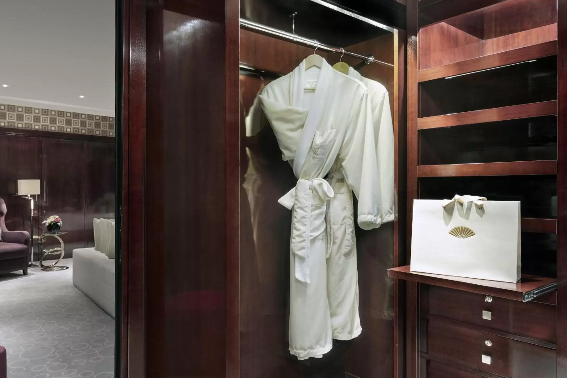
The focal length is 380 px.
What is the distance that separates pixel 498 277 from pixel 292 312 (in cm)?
90

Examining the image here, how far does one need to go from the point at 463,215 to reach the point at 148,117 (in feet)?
4.14

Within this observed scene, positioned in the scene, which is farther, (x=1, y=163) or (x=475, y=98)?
(x=1, y=163)

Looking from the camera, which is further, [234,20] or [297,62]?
[297,62]

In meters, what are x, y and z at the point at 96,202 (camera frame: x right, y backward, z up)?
(-1.28, -2.59, -0.09)

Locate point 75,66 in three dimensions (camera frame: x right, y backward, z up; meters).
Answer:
(-2.18, -4.01, 1.28)

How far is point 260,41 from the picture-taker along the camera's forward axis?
6.30 ft

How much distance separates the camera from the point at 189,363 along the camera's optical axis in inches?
56.4

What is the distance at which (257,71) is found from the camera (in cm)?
192

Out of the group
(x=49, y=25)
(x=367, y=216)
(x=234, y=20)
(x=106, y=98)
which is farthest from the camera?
(x=106, y=98)

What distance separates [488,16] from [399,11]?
1.65 ft

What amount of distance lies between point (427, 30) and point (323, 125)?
26.7 inches

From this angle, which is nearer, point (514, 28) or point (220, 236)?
point (220, 236)

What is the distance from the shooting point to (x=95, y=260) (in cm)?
285

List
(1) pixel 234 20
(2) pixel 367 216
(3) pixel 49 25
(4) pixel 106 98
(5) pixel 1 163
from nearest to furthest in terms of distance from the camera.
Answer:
(1) pixel 234 20 < (2) pixel 367 216 < (3) pixel 49 25 < (5) pixel 1 163 < (4) pixel 106 98

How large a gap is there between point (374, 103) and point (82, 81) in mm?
3747

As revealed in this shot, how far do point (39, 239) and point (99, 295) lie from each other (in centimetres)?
114

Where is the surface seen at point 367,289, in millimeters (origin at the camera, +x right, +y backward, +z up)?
(449, -1987, -539)

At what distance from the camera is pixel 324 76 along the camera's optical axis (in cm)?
180

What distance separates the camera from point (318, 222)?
175 cm

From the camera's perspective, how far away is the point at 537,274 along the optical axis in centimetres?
167

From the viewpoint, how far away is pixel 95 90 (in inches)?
184

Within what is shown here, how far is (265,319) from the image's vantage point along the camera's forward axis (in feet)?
6.29
